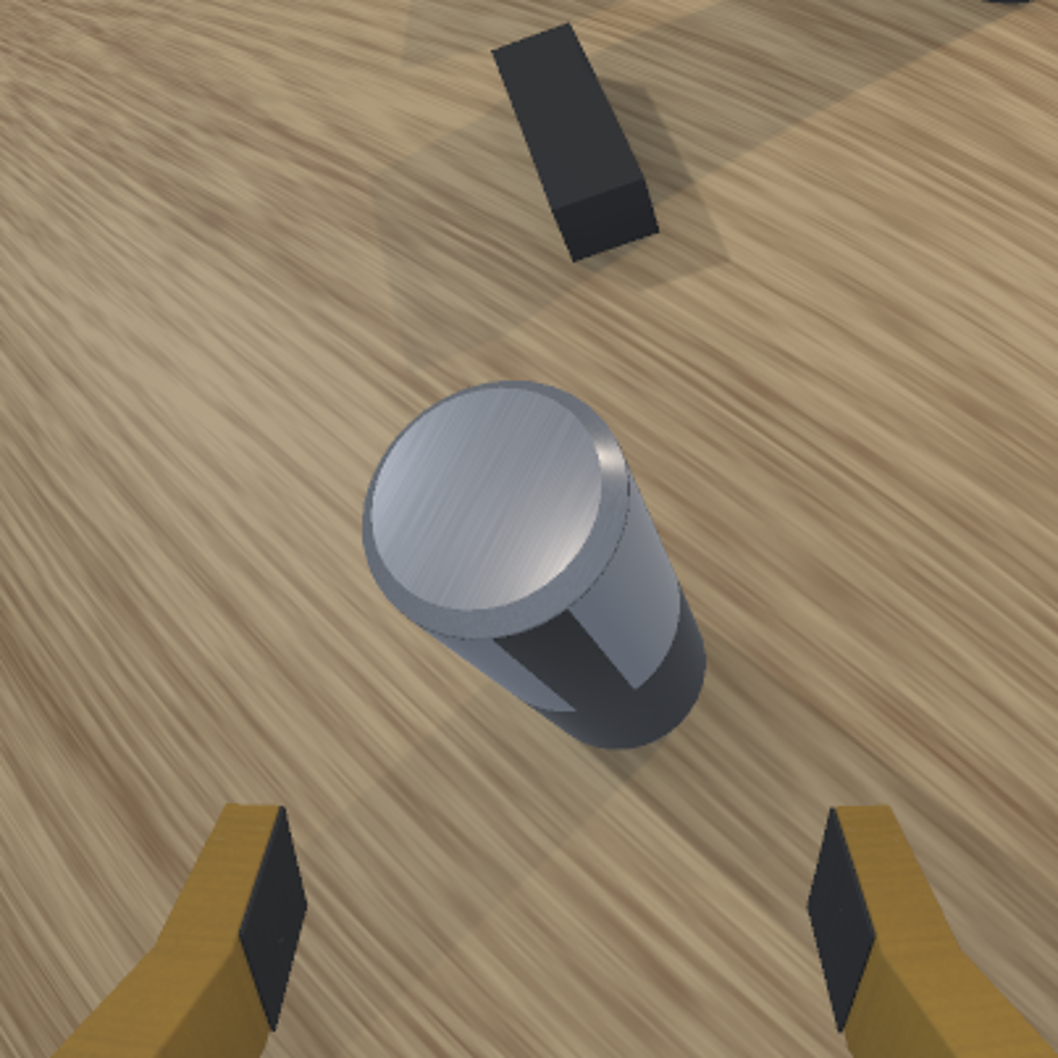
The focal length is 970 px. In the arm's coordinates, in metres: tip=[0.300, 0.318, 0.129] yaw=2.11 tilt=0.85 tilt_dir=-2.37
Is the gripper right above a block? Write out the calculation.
Block: pixel (576, 143)
Spot straight below the gripper: (698, 887)
Gap right in the image ~ -0.026 m
Gap up in the image ~ 0.260 m
Image right, in the arm's axes = (cos(yaw), sin(yaw)) = (cos(2.11), sin(2.11)) = (-0.513, 0.858)
Image up, in the arm's axes = (-sin(yaw), cos(yaw)) = (-0.858, -0.513)
Move = gap right * image right + gap up * image up = -0.026 * (-0.513, 0.858) + 0.260 * (-0.858, -0.513) = (-0.210, -0.156) m
Target = tip + move = (0.300, 0.318) + (-0.210, -0.156) = (0.090, 0.162) m
Length of the move = sqrt((-0.210)**2 + (-0.156)**2) = 0.262 m
Lined up (within 0.02 m)? 0.262 >= 0.02, so no
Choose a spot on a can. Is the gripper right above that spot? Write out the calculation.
Can: pixel (536, 560)
Spot straight below the gripper: (698, 887)
Gap right in the image ~ -0.012 m
Gap up in the image ~ 0.055 m
Image right, in the arm's axes = (cos(yaw), sin(yaw)) = (cos(2.11), sin(2.11)) = (-0.513, 0.858)
Image up, in the arm's axes = (-sin(yaw), cos(yaw)) = (-0.858, -0.513)
Move = gap right * image right + gap up * image up = -0.012 * (-0.513, 0.858) + 0.055 * (-0.858, -0.513) = (-0.041, -0.039) m
Target = tip + move = (0.300, 0.318) + (-0.041, -0.039) = (0.259, 0.279) m
Length of the move = sqrt((-0.041)**2 + (-0.039)**2) = 0.057 m
Lined up (within 0.02 m)? 0.057 >= 0.02, so no
